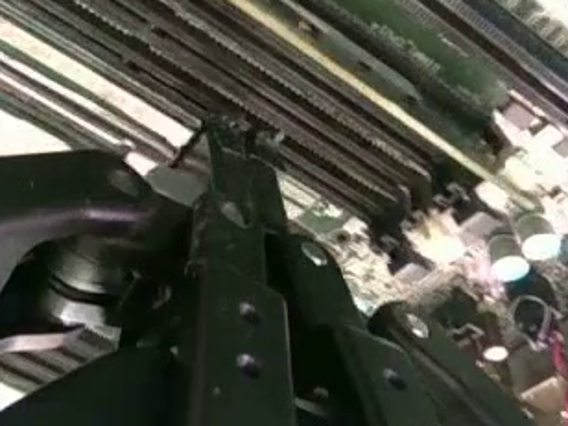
Question: which one is more distant the point at (248,209) or the point at (537,130)
Tell me briefly.
Answer: The farther one is the point at (537,130).

Question: Let me know the depth of the point at (355,338). [cm] Roughly is fine. Tell me briefly.
Answer: Looks like 10 cm.

Question: Which one is farther, camera-wise: the point at (544,146) or the point at (487,360)? Tell me briefly.
Answer: The point at (487,360) is further away.

